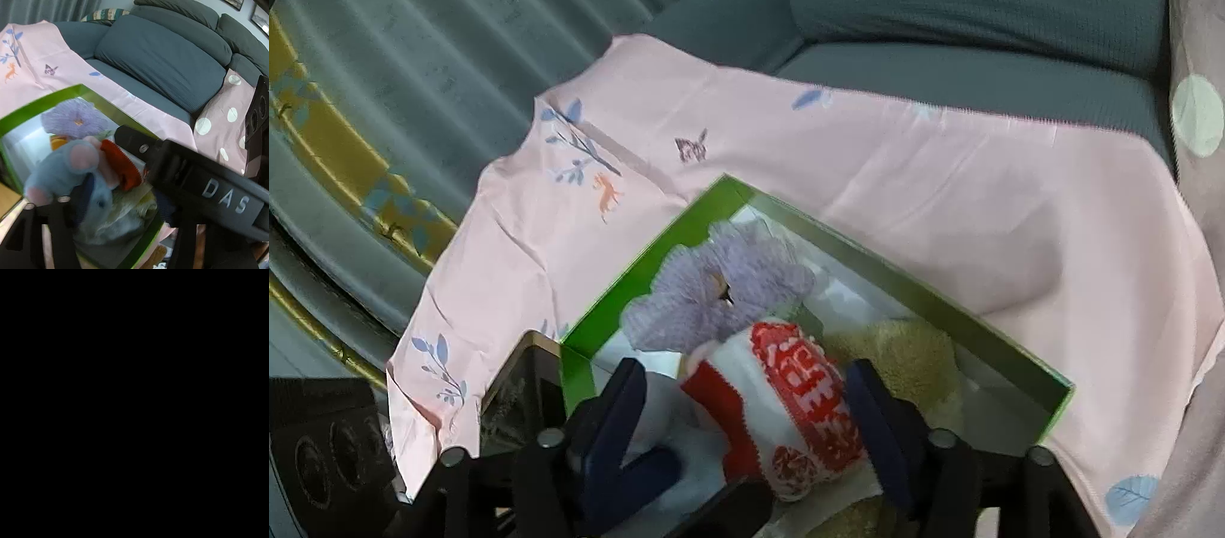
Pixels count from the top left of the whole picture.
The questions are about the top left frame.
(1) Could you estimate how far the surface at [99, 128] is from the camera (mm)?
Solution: Maybe 202 mm.
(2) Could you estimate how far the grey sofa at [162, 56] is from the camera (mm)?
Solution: Maybe 488 mm.
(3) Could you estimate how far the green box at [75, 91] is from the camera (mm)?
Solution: Maybe 240 mm.
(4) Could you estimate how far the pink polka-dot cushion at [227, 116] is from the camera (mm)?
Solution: Maybe 442 mm.
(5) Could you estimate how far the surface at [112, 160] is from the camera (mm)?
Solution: Maybe 135 mm.
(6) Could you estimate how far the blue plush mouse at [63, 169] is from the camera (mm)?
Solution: Maybe 97 mm.
